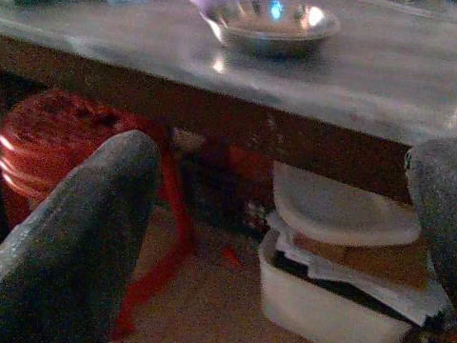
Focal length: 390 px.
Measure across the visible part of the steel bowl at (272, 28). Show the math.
Physical span ≈ 12.6 cm
Endpoints: (211, 28), (339, 28)
Span in the image = 339 - 211 = 128 px
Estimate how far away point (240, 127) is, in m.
0.362
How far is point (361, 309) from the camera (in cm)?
70.3
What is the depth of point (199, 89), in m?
0.359
